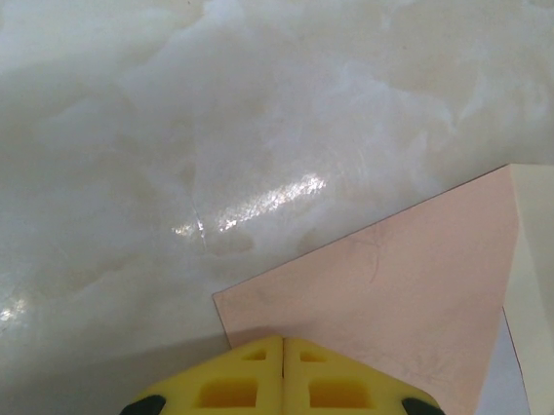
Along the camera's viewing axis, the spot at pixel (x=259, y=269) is 9.5 cm out.
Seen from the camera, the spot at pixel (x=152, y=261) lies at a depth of 8.5 cm.
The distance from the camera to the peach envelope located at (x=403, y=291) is 11.0 cm.
